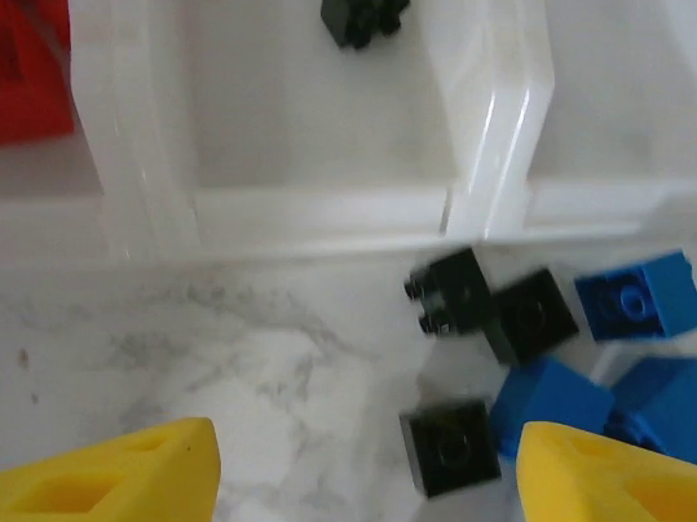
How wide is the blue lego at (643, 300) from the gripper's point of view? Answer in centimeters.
3.1
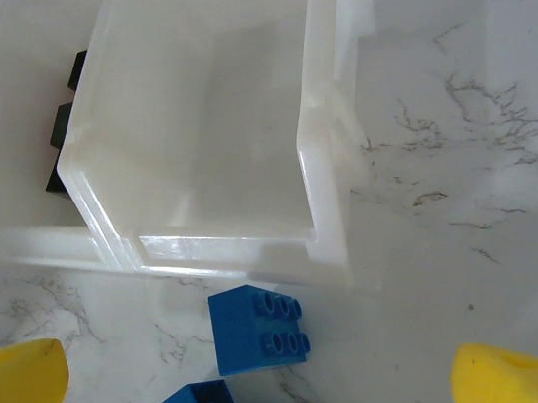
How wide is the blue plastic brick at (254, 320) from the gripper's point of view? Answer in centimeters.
3.1
